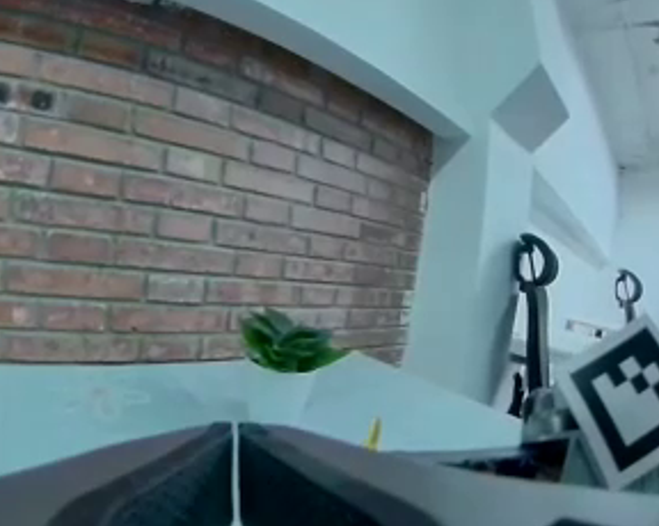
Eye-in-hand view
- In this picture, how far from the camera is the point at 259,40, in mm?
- 639 millimeters
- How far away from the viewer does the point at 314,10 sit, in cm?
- 56.6 centimeters
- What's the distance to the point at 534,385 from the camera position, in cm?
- 92.4 centimeters
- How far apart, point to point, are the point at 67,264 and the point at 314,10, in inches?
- 25.1 inches
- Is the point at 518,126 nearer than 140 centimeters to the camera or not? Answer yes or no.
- yes
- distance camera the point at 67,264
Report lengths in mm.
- 445 millimeters
